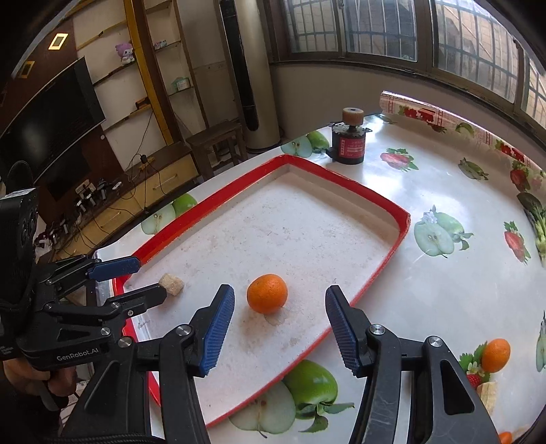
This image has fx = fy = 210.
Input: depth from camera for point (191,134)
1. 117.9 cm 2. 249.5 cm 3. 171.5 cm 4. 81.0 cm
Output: 3
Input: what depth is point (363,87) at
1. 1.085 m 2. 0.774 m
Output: 1
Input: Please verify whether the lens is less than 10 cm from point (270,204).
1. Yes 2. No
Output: 2
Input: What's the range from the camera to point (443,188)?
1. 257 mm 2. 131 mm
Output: 1
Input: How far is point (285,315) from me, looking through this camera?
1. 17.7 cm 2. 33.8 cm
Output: 1
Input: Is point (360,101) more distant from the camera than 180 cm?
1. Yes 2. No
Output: 2
